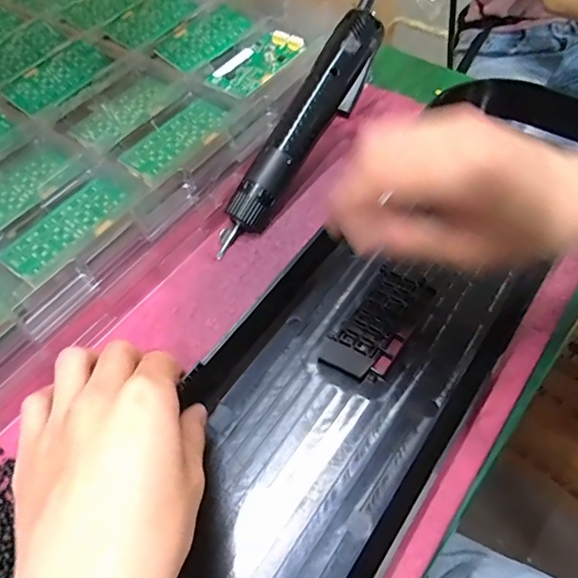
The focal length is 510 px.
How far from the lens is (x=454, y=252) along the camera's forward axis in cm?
26.1

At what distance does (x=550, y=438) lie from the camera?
2.788ft

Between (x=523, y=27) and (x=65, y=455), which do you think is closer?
(x=65, y=455)

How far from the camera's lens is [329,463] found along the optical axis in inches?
11.97

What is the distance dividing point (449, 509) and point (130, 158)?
12.89 inches

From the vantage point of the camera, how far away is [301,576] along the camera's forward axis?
27.3 cm

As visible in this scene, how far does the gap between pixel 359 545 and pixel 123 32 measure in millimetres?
486

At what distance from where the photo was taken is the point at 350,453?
30.8cm

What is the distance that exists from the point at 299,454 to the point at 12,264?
228 millimetres

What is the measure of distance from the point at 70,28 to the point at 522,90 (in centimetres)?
43.2

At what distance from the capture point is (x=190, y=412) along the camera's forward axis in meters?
0.276

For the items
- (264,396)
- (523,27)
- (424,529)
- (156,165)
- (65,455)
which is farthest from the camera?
(523,27)

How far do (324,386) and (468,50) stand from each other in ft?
3.639

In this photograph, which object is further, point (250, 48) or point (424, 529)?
point (250, 48)

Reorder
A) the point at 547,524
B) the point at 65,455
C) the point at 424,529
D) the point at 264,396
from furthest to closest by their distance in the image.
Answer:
the point at 547,524
the point at 264,396
the point at 424,529
the point at 65,455

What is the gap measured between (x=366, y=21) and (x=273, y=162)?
5.34 inches

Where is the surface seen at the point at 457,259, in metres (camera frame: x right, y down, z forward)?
(0.085, -0.015, 0.262)

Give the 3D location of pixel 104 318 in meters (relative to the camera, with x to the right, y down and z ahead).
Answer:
(-0.131, 0.021, 0.359)

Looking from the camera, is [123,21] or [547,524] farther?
[547,524]

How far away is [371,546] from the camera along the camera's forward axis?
0.923 ft

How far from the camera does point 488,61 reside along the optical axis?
116.9 centimetres

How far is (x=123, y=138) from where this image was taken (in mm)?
411

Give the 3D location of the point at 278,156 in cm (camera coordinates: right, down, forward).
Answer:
(-0.9, -10.3, 39.2)
